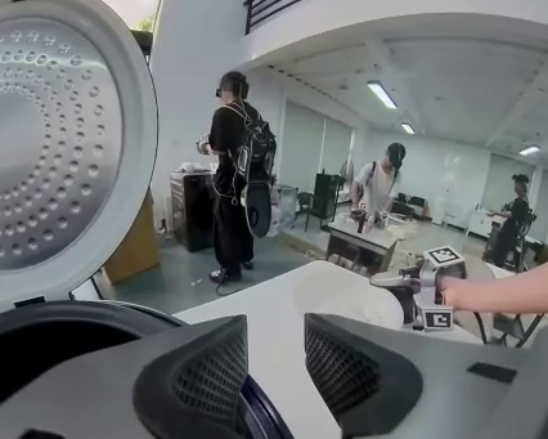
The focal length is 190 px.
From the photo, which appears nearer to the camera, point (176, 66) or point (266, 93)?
point (176, 66)

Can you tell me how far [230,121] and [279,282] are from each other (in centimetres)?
113.1

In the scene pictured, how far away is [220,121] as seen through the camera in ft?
4.012

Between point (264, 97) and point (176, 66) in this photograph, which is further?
point (264, 97)

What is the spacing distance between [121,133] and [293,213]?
145.64 inches

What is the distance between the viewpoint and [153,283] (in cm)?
150.1

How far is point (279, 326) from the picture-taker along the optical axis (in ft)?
1.319

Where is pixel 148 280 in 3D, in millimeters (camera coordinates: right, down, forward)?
(-1128, 545, 1533)

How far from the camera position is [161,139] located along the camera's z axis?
2256 mm

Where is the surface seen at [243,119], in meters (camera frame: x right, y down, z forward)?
(-0.210, -0.697, 1.252)

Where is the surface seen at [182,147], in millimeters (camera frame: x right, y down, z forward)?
(-1282, -1007, 2476)

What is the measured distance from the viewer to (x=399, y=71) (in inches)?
84.94

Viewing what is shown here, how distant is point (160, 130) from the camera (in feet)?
7.244

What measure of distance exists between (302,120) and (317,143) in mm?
755

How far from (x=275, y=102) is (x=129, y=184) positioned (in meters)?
3.809

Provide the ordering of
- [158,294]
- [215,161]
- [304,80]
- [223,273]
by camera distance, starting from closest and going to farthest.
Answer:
[158,294]
[223,273]
[215,161]
[304,80]

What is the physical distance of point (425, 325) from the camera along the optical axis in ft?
0.825

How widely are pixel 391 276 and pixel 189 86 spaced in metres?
3.050

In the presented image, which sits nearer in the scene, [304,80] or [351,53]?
[351,53]

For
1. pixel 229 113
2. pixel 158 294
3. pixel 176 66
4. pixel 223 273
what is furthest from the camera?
pixel 176 66

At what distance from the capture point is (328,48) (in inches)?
79.83

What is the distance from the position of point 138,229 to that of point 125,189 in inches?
67.81

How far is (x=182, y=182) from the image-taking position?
1820 mm
